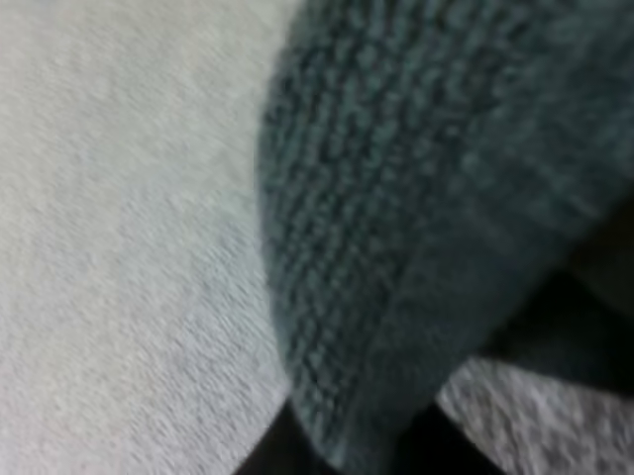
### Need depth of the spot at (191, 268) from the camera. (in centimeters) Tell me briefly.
Depth: 19.6 cm.

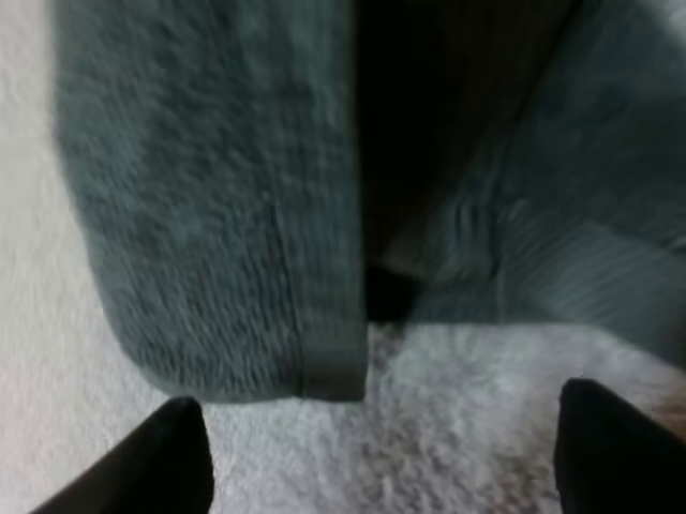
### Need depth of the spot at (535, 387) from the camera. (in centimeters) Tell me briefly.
Depth: 13.6 cm.

